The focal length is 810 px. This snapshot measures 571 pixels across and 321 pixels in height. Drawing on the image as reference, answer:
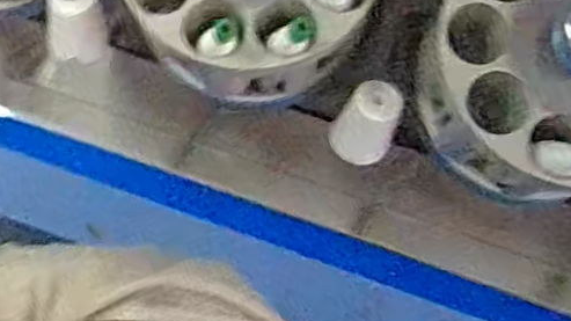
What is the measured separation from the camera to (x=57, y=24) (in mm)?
822

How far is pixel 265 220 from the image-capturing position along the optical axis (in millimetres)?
1377

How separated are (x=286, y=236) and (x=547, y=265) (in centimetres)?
43.0

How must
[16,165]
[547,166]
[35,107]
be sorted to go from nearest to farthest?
[547,166] → [16,165] → [35,107]

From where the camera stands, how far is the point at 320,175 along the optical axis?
1.376m

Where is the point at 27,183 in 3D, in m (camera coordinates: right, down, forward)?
(-0.389, 0.035, 1.197)

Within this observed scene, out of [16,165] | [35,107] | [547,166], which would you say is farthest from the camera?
[35,107]

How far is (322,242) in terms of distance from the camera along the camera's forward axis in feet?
4.422

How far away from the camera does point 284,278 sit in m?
1.284

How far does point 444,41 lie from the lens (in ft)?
2.447

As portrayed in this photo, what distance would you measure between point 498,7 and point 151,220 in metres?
0.670

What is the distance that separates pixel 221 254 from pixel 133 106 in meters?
0.296

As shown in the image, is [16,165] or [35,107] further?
[35,107]

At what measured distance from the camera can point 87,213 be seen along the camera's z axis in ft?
3.937

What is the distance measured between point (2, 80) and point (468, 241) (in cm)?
83.8

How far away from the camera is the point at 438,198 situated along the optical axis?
1.366 meters

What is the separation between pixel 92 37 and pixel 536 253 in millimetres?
846

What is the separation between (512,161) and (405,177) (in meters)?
0.625

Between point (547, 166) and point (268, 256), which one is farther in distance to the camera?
point (268, 256)

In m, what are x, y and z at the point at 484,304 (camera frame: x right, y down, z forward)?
(0.312, 0.225, 1.306)

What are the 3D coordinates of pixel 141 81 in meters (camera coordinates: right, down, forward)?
(-0.242, -0.133, 1.339)

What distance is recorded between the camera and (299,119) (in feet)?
4.476
